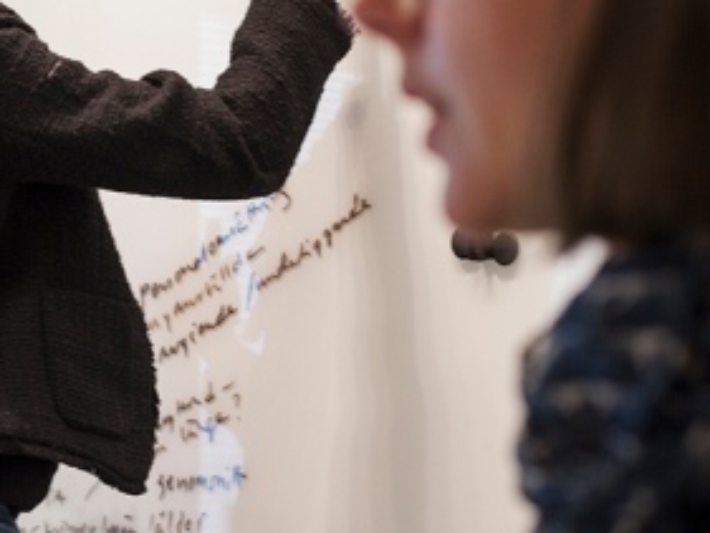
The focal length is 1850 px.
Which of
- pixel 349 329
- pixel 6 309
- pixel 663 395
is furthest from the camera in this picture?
pixel 349 329

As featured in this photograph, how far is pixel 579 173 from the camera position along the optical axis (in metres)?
0.61

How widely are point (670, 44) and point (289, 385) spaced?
1.32 metres

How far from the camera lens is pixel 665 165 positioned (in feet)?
1.90

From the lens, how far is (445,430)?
1727mm

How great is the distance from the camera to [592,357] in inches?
23.6

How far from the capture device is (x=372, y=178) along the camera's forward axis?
1803 millimetres

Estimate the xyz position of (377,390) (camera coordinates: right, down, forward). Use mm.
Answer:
(22, 119, 1785)

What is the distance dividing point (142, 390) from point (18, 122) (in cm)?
28

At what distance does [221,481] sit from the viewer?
1926mm

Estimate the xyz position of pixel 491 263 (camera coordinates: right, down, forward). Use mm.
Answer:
(125, -2, 1703)

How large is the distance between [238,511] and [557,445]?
4.32 feet

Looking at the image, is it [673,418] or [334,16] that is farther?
[334,16]

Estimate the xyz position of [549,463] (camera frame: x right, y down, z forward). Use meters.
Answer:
(0.06, 0.07, 0.62)

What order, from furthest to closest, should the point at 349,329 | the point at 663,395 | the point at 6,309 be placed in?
the point at 349,329, the point at 6,309, the point at 663,395

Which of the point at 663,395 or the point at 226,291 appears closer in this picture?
the point at 663,395

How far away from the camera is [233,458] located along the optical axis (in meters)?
1.92

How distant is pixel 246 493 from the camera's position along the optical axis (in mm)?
1898

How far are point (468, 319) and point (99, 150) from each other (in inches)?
16.9

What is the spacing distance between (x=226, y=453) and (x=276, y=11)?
1.83 ft

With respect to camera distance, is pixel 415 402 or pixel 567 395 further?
pixel 415 402

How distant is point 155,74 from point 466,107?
2.72 feet

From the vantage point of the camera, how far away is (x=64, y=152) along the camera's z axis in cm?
146
